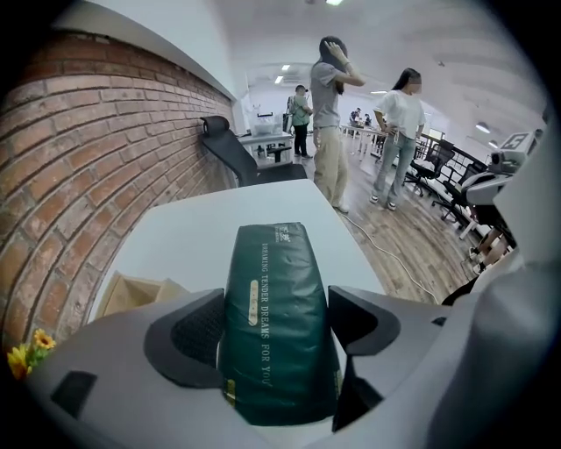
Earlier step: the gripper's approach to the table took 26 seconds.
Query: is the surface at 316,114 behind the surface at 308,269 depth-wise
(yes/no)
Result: yes
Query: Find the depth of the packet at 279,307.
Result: 0.079 m
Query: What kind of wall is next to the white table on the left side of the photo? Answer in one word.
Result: Brick
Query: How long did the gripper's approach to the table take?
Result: The approach to the table took 26 seconds.
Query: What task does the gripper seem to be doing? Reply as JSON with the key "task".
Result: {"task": "gripping a green packet at a white table"}
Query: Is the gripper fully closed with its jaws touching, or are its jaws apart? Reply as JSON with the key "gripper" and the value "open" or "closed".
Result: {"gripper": "open"}
